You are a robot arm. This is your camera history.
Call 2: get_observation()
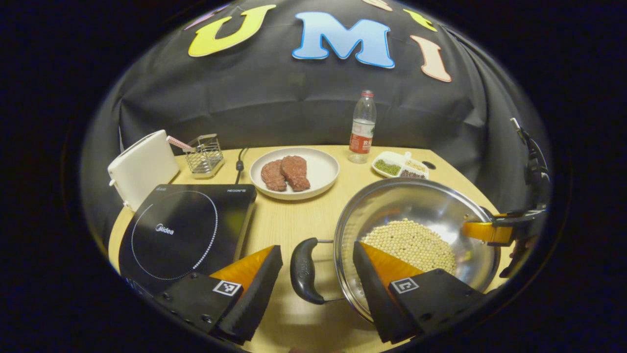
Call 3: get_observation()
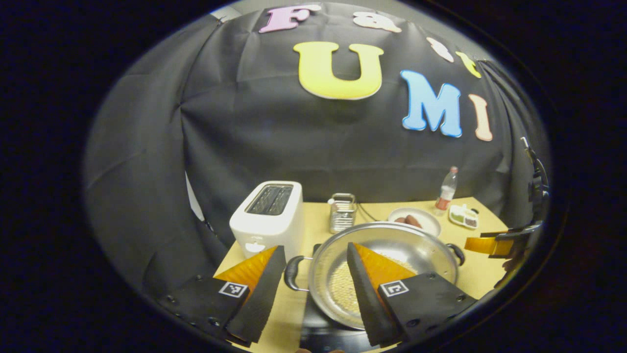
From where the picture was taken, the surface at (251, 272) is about 93 mm away.
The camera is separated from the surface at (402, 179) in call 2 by 246 mm.
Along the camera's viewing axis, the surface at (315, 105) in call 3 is 508 mm out.
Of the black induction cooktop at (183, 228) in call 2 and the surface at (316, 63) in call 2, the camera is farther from the surface at (316, 63) in call 2.
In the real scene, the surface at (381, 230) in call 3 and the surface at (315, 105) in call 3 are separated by 496 mm, point to point.
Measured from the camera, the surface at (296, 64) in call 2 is 375 mm away.
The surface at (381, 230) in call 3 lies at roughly 328 mm from the camera.
